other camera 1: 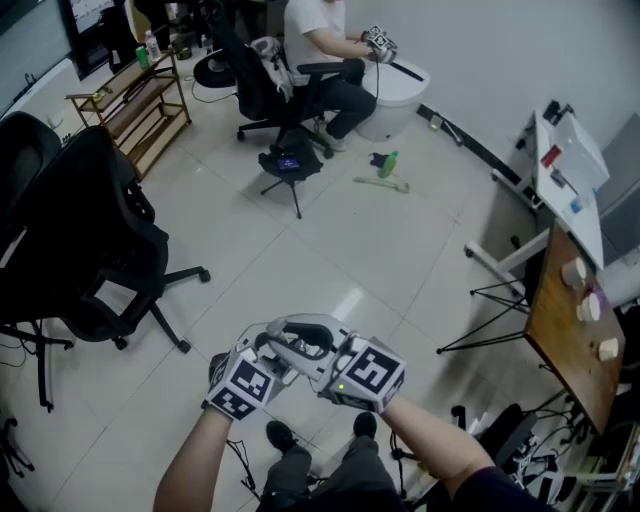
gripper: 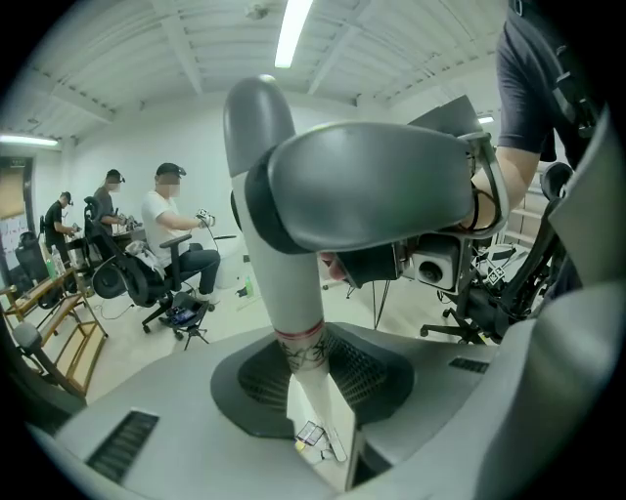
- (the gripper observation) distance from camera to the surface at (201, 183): 5.6 feet
